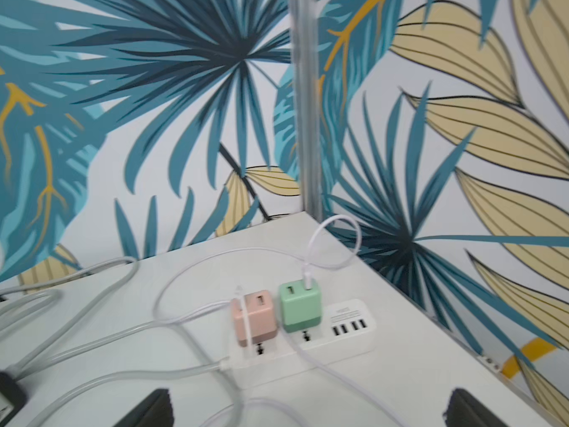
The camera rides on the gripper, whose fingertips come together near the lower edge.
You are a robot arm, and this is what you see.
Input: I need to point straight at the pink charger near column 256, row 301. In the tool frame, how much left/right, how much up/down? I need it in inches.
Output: It's 2.0 in to the left and 3.3 in down.
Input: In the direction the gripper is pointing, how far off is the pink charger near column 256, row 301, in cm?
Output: Still 16.0 cm.
